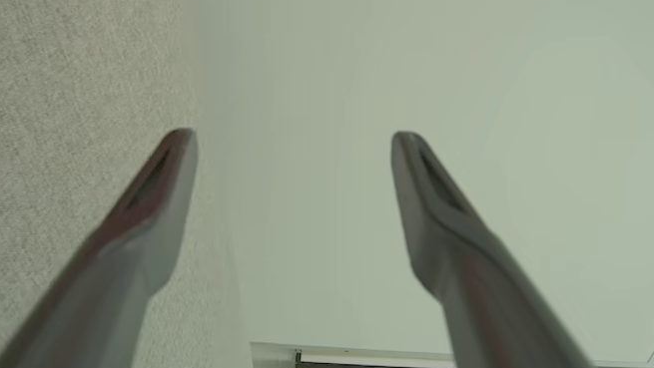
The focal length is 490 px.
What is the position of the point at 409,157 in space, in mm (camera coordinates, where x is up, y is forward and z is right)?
(6, 100, 16)

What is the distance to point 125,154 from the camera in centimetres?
26.1

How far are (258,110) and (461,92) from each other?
34.0 cm

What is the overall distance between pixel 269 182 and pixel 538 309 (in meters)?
0.88

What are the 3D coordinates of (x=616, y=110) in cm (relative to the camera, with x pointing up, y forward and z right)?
(12.1, 81.4, 46.5)

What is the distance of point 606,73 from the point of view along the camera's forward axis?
77.2 cm

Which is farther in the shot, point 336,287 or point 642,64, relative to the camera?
point 336,287

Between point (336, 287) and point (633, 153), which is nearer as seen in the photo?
point (633, 153)

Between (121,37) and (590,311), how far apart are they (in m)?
1.17

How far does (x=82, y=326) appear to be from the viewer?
6.3 cm

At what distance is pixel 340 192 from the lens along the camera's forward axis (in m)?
0.95

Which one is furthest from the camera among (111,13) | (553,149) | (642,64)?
(553,149)

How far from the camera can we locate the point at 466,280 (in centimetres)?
7.9

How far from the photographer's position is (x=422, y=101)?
812mm

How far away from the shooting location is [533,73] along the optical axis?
77.5 cm

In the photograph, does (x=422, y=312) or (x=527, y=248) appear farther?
(x=422, y=312)

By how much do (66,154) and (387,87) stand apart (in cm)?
64.5

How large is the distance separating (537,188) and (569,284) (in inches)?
11.05

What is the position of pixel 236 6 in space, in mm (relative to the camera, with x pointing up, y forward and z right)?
(274, 714, -139)

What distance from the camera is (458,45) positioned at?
748 millimetres

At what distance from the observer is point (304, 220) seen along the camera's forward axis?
1.00 meters

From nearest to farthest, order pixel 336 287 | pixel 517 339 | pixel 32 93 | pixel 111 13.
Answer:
pixel 517 339 → pixel 32 93 → pixel 111 13 → pixel 336 287

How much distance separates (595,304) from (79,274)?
4.060 ft
